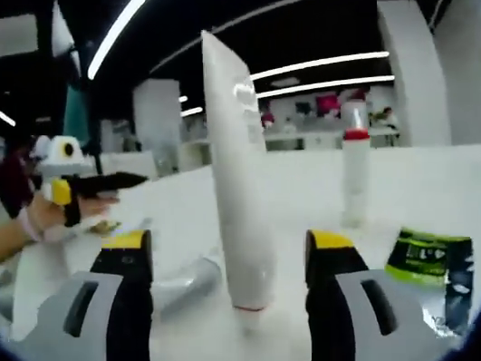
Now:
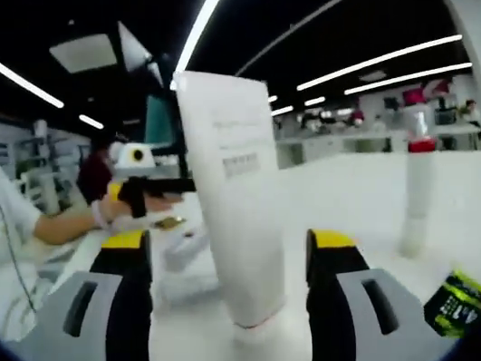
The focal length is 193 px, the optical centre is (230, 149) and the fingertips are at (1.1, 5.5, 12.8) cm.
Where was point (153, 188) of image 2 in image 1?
[86, 188]
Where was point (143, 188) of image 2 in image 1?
[76, 189]
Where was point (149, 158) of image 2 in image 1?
[78, 153]
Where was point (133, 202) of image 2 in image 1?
[68, 206]
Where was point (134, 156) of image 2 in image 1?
[65, 150]
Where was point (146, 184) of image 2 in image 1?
[79, 184]
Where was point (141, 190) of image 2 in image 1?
[75, 192]
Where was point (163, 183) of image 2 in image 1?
[97, 181]
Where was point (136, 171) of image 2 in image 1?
[67, 169]
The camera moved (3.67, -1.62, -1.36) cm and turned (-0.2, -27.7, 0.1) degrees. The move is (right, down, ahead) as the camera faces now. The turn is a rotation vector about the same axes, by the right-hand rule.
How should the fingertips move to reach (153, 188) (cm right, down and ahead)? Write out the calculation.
Same point in image 1: (86, 188)
Lens distortion: too large to triangulate
Estimated depth ≈ 30.5 cm
Right of the camera ≈ -13.1 cm
Down from the camera ≈ 6.6 cm
Offset = (right, down, depth) − fingertips = (-13.1, 6.6, 30.5) − (1.1, 5.5, 12.8) = (-14.2, 1.1, 17.7) cm
If I closed now, would that point be between the fingertips? no
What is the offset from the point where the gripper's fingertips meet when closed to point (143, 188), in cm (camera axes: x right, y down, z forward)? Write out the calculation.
Same point in image 1: (76, 189)
Lens distortion: too large to triangulate
Estimated depth ≈ 29.3 cm
Right of the camera ≈ -14.5 cm
Down from the camera ≈ 6.5 cm
Offset = (right, down, depth) − fingertips = (-14.5, 6.5, 29.3) − (1.1, 5.5, 12.8) = (-15.6, 1.0, 16.5) cm
If I closed now, would that point be between the fingertips? no
